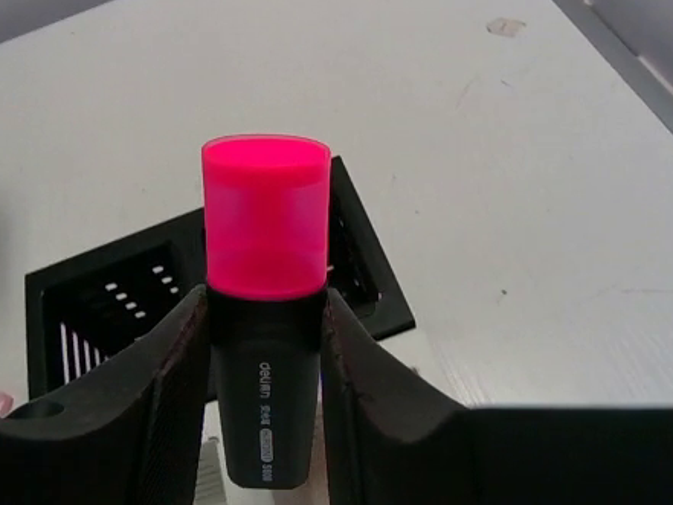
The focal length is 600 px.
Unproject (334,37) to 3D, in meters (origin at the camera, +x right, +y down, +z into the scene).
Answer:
(-0.002, -0.209, 0.575)

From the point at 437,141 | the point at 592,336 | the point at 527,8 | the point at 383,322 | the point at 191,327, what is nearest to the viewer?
the point at 191,327

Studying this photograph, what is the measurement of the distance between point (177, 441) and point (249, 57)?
1.771ft

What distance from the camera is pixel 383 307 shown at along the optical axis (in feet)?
0.914

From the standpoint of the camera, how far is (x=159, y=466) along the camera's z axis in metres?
0.078

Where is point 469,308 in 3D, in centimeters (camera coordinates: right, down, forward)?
(8.9, 3.8, 41.1)

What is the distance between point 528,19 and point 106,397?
1.817 ft

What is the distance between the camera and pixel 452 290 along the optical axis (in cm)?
42.0

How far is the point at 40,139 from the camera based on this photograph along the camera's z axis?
0.573 m

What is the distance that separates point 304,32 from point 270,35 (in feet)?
0.114

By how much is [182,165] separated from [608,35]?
1.271 feet

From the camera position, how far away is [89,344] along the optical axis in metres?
0.349

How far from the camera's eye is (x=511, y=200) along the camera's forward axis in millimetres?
449

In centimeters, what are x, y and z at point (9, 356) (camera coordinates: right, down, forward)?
(-25.5, 8.1, 44.9)

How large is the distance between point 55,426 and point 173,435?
0.083 ft

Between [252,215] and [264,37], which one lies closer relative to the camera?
[252,215]

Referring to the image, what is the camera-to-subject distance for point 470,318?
16.05 inches

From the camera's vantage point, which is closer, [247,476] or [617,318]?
[247,476]

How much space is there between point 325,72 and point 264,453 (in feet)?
1.501

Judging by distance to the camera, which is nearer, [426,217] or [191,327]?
[191,327]

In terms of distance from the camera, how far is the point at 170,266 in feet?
1.085

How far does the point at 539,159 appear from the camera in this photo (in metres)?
0.463

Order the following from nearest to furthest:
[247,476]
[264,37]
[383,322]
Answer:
[247,476]
[383,322]
[264,37]
